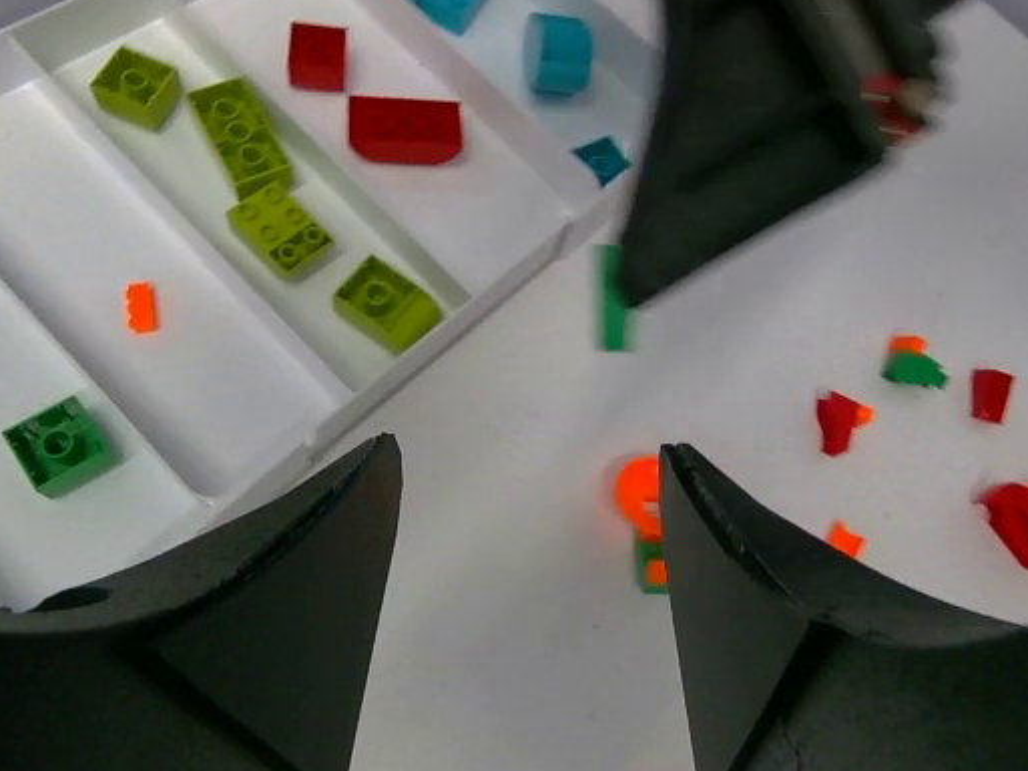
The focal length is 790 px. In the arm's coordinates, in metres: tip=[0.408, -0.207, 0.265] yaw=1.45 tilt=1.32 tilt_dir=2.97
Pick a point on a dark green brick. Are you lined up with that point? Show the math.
Dark green brick: pixel (59, 444)
Where the gripper would land if lowered straight down: (437, 615)
Error right in the image ≈ -0.176 m
Error up in the image ≈ 0.063 m
Image right, in the arm's axes = (cos(yaw), sin(yaw)) = (cos(1.45), sin(1.45)) = (0.121, 0.993)
Image up, in the arm's axes = (-sin(yaw), cos(yaw)) = (-0.993, 0.121)
Move = error right × image right + error up × image up = -0.176 × (0.121, 0.993) + 0.063 × (-0.993, 0.121) = (-0.084, -0.167) m
New position = tip + move = (0.408, -0.207) + (-0.084, -0.167) = (0.324, -0.374) m
Length of the move = √((-0.084)² + (-0.167)²) = 0.187 m
Lined up (within 0.02 m)? 0.187 ≥ 0.02, so no
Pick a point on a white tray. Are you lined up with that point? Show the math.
White tray: pixel (462, 324)
Where the gripper would land if lowered straight down: (437, 615)
Error right in the image ≈ 0.001 m
Error up in the image ≈ 0.145 m
Image right, in the arm's axes = (cos(yaw), sin(yaw)) = (cos(1.45), sin(1.45)) = (0.121, 0.993)
Image up, in the arm's axes = (-sin(yaw), cos(yaw)) = (-0.993, 0.121)
Move = error right × image right + error up × image up = 0.001 × (0.121, 0.993) + 0.145 × (-0.993, 0.121) = (-0.144, 0.019) m
New position = tip + move = (0.408, -0.207) + (-0.144, 0.019) = (0.264, -0.188) m
Length of the move = √((-0.144)² + 0.019²) = 0.145 m
Lined up (within 0.02 m)? 0.145 ≥ 0.02, so no
